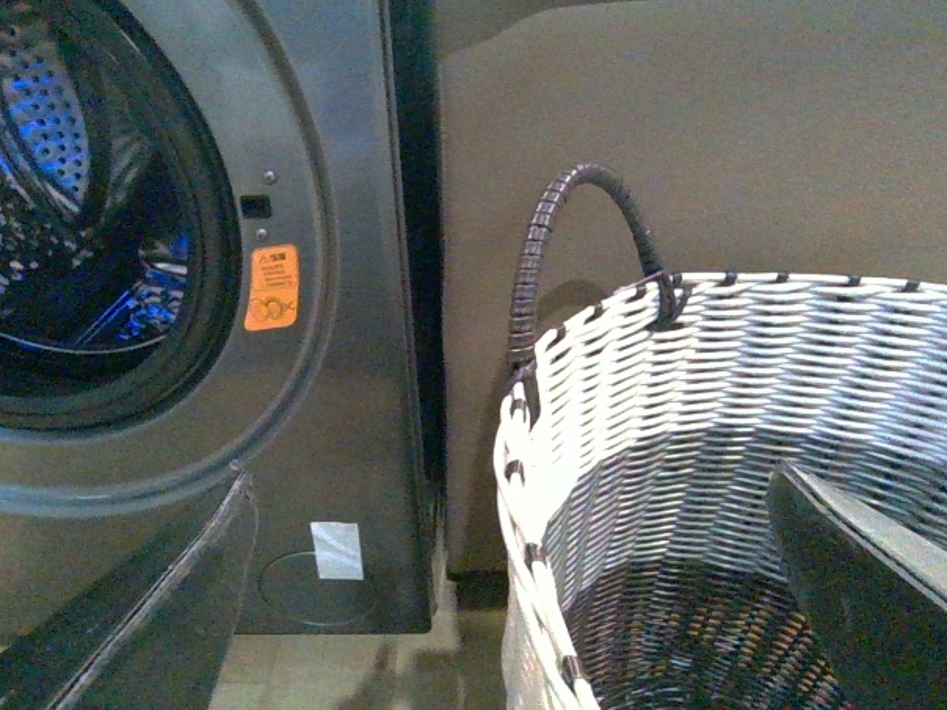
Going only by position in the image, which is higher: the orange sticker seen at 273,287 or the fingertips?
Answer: the orange sticker seen at 273,287
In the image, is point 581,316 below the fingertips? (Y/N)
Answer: N
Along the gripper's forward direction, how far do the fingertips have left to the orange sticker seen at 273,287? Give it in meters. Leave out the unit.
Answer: 0.303
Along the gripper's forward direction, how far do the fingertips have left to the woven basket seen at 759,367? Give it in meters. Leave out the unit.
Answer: 0.268
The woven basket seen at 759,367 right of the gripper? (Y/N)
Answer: Y
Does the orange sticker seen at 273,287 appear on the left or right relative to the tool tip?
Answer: left
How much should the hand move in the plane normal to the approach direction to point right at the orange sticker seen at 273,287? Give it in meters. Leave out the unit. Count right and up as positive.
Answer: [-0.124, -0.108]
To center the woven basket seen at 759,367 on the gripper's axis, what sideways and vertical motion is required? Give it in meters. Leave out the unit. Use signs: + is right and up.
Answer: [0.196, -0.148]
